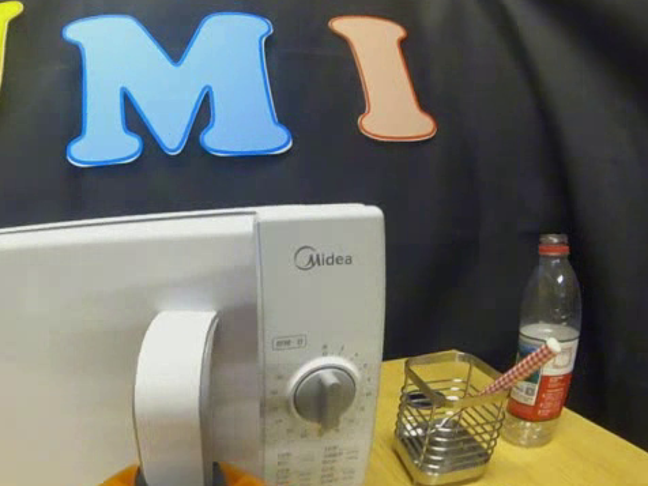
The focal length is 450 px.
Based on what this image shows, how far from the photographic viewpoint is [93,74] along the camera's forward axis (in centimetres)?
58.4

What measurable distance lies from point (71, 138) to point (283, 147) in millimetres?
323

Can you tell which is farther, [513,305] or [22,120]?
[513,305]

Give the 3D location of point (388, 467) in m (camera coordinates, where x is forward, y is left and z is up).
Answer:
(0.338, -0.070, -0.213)

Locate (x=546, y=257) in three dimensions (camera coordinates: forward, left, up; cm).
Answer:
(37.3, -20.7, -0.8)

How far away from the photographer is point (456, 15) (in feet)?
2.69

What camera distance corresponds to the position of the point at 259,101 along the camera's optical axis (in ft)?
2.21

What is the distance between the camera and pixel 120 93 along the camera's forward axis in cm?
59.7

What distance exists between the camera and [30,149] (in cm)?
54.7

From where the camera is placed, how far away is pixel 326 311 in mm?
236

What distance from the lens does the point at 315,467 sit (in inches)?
9.66

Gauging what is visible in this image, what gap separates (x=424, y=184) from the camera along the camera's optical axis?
0.76m

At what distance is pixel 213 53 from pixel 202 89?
82 millimetres

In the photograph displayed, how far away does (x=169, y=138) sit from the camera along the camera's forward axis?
2.028 ft

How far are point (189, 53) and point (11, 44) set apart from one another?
305 mm

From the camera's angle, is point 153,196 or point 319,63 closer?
point 153,196

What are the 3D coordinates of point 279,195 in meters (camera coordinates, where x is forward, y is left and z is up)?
(0.672, 0.064, 0.083)

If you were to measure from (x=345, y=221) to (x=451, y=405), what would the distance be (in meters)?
0.18

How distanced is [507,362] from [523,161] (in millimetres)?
429
